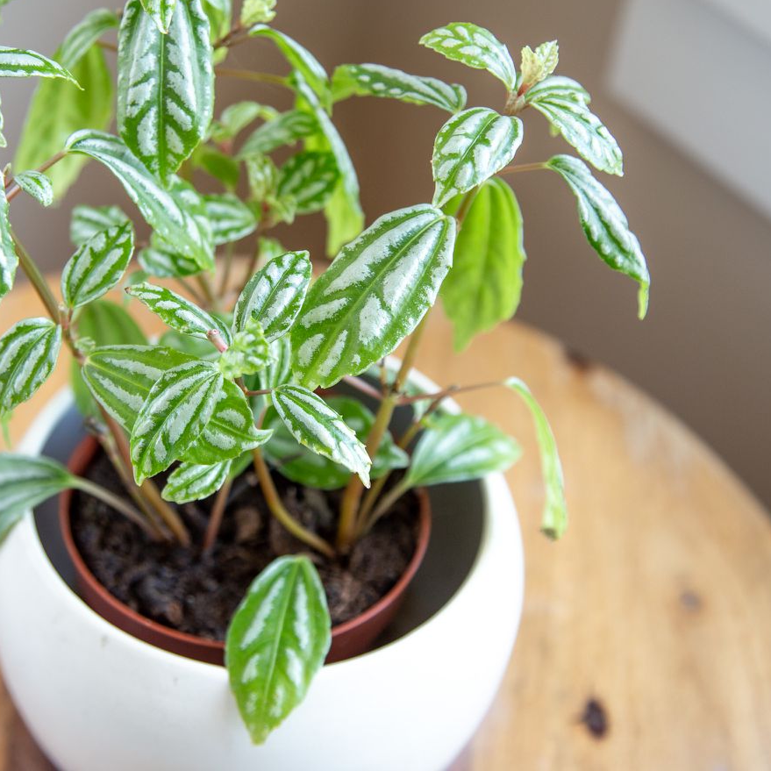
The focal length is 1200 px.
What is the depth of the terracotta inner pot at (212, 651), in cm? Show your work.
Endpoints: (57, 508), (421, 567)
True size ≈ 17.0 cm
Size in the image = √((421 - 57)² + (567 - 508)²) = 369 px
Depth = focal length · true size / size in the image = 1200 · 17.0 / 369 = 55.3 cm
